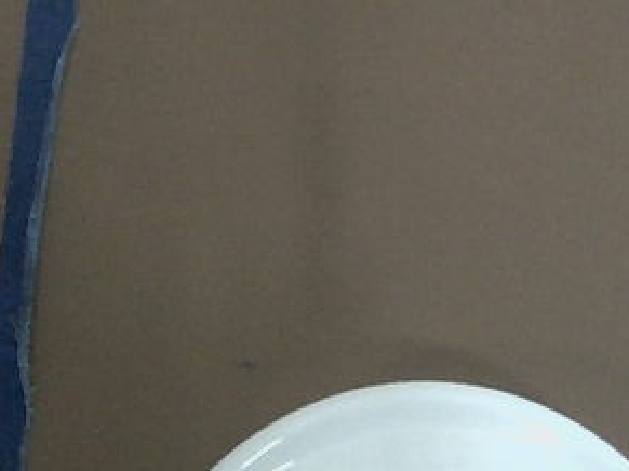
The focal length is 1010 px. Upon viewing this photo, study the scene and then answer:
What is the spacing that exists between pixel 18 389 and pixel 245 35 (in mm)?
78

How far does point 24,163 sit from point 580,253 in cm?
10.5

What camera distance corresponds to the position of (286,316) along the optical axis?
187 mm

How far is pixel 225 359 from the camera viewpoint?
0.613 ft

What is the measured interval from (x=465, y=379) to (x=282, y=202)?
0.048 metres

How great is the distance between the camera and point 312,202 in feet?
0.619

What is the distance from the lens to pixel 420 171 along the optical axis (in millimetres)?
189

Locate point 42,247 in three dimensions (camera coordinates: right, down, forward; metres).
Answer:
(-0.051, 0.002, 0.189)

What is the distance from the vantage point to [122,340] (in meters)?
0.188

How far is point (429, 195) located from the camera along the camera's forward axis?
7.41 inches

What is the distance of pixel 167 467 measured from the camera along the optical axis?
0.609 feet

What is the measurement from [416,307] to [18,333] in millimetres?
74

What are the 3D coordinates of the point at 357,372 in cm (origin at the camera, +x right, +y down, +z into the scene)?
(0.8, 2.6, 18.6)

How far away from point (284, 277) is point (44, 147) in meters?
0.051

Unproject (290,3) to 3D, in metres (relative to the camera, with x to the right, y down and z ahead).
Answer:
(-0.004, -0.044, 0.191)

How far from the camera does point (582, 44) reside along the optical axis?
0.190 metres

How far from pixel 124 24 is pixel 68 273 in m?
0.048

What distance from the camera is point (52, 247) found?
189mm
